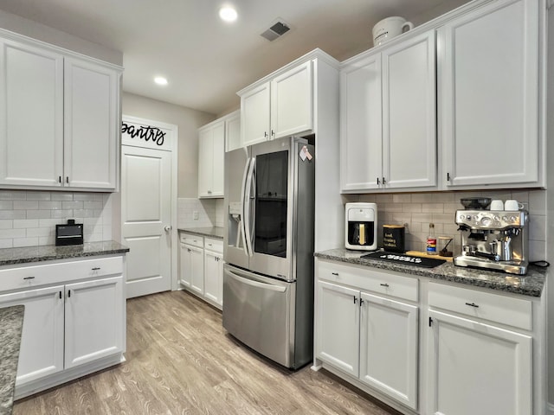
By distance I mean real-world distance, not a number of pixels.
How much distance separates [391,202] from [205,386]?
6.74ft

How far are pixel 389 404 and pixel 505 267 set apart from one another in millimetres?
1119

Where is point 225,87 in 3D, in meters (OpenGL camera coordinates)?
(-0.68, 1.58, -3.78)

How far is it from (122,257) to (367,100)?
7.66 feet

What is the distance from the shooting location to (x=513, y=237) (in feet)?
5.24

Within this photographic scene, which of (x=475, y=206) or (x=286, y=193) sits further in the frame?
(x=286, y=193)

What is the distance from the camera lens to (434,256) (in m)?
2.10

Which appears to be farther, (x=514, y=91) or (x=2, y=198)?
(x=2, y=198)

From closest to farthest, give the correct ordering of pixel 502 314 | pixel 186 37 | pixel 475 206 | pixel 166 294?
pixel 502 314 → pixel 475 206 → pixel 186 37 → pixel 166 294

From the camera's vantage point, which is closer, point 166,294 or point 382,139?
point 382,139

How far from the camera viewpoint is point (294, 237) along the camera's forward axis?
2199mm

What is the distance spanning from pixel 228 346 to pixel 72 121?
238 cm

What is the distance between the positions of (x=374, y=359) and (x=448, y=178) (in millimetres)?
1287

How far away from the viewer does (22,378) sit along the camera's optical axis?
1.88 metres

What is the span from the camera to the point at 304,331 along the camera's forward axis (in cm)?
229

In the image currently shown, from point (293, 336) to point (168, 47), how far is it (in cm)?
291

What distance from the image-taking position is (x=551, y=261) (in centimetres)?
170

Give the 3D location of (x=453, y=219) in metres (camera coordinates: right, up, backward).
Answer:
(1.30, -0.09, -2.11)

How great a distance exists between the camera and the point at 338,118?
97.3 inches

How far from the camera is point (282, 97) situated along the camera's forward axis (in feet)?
8.25

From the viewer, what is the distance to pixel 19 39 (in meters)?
2.15

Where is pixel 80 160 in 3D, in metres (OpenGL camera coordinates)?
(-1.67, 0.40, -2.43)

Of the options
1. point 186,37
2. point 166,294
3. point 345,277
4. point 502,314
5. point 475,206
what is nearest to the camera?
point 502,314
